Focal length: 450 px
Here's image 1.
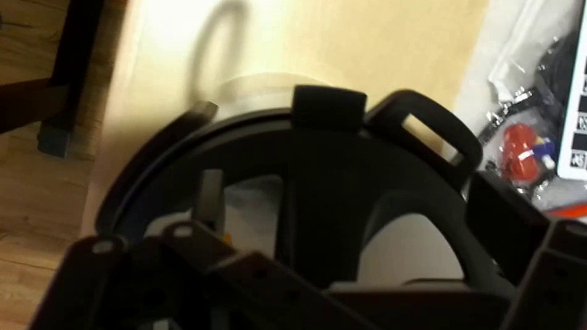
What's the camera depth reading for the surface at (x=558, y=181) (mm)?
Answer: 513 mm or so.
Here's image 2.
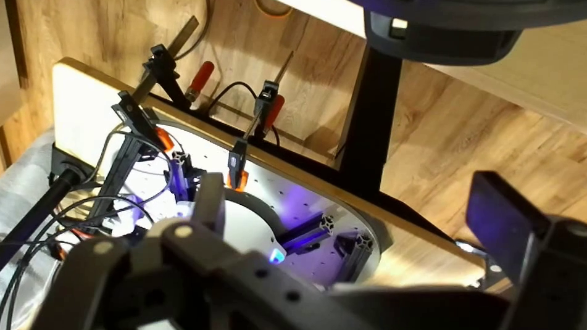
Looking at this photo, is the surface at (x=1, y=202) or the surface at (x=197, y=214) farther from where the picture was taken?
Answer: That would be the surface at (x=1, y=202).
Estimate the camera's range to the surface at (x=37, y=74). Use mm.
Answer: Roughly 1883 mm from the viewpoint.
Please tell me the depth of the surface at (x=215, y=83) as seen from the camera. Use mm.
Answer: Looks like 1664 mm.
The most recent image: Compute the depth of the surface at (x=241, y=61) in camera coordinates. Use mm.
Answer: Somewhere near 1565 mm.
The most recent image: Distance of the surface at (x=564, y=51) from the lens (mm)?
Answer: It's roughly 458 mm from the lens.
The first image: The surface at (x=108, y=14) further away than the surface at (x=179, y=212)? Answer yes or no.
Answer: yes
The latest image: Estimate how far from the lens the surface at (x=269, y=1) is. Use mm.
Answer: Around 1379 mm.
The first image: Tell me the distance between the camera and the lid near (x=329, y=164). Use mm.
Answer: Approximately 261 mm.
